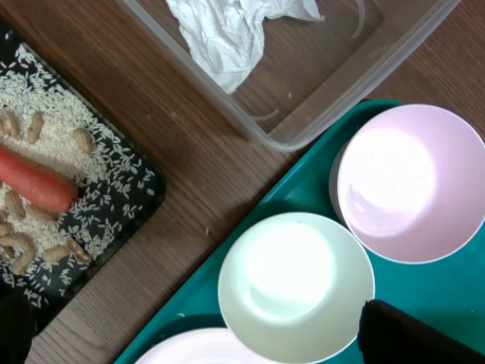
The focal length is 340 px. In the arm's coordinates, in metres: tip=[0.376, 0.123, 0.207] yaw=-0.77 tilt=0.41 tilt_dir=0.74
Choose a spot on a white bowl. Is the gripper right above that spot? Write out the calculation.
White bowl: pixel (296, 284)
Spot straight below the gripper: (190, 217)
Offset right in the image ≈ 0.092 m
Offset up in the image ≈ -0.056 m
Image right, in the arm's axes = (cos(yaw), sin(yaw)) = (cos(-0.77), sin(-0.77)) = (0.718, -0.696)
Image up, in the arm's axes = (-sin(yaw), cos(yaw)) = (0.696, 0.718)
Move = offset right × image right + offset up × image up = 0.092 × (0.718, -0.696) + (-0.056) × (0.696, 0.718) = (0.027, -0.104) m
New position = tip + move = (0.376, 0.123) + (0.027, -0.104) = (0.403, 0.019) m
Length of the move = √(0.027² + (-0.104)²) = 0.107 m
Lined up (within 0.02 m)? 0.107 ≥ 0.02, so no
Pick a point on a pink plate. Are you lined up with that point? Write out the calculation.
Pink plate: pixel (202, 355)
Spot straight below the gripper: (190, 217)
Offset right in the image ≈ 0.011 m
Offset up in the image ≈ -0.123 m
Image right, in the arm's axes = (cos(yaw), sin(yaw)) = (cos(-0.77), sin(-0.77)) = (0.718, -0.696)
Image up, in the arm's axes = (-sin(yaw), cos(yaw)) = (0.696, 0.718)
Move = offset right × image right + offset up × image up = 0.011 × (0.718, -0.696) + (-0.123) × (0.696, 0.718) = (-0.078, -0.096) m
New position = tip + move = (0.376, 0.123) + (-0.078, -0.096) = (0.298, 0.027) m
Length of the move = √((-0.078)² + (-0.096)²) = 0.124 m
Lined up (within 0.02 m)? 0.124 ≥ 0.02, so no
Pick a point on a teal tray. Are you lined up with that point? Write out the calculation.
Teal tray: pixel (467, 292)
Spot straight below the gripper: (190, 217)
Offset right in the image ≈ 0.250 m
Offset up in the image ≈ -0.067 m
Image right, in the arm's axes = (cos(yaw), sin(yaw)) = (cos(-0.77), sin(-0.77)) = (0.718, -0.696)
Image up, in the arm's axes = (-sin(yaw), cos(yaw)) = (0.696, 0.718)
Move = offset right × image right + offset up × image up = 0.250 × (0.718, -0.696) + (-0.067) × (0.696, 0.718) = (0.133, -0.222) m
New position = tip + move = (0.376, 0.123) + (0.133, -0.222) = (0.509, -0.099) m
Length of the move = √(0.133² + (-0.222)²) = 0.259 m
Lined up (within 0.02 m)? 0.259 ≥ 0.02, so no
